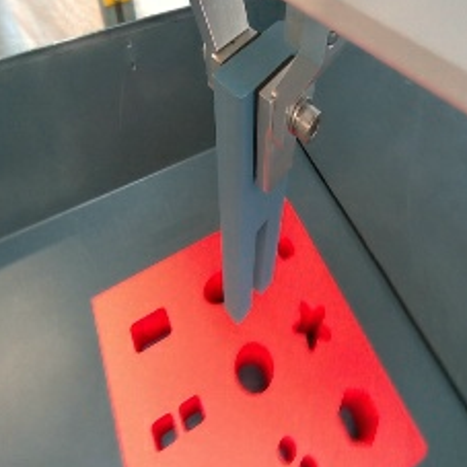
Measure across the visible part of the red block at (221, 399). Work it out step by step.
Actual span ≈ 22.6 cm
Edge pixels: (122, 449), (361, 329)
Span in the image = √((361 - 122)² + (449 - 329)²) = 267 px
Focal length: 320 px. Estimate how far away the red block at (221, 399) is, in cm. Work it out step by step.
Distance from the camera = focal length × actual span / span in the image = 320 × 22.6 / 267 = 27.1 cm
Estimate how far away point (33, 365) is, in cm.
32.9
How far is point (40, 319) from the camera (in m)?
0.35
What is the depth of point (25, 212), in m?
0.40
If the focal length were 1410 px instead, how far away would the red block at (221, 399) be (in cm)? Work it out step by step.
Distance from the camera = focal length × actual span / span in the image = 1410 × 22.6 / 267 = 119.3 cm
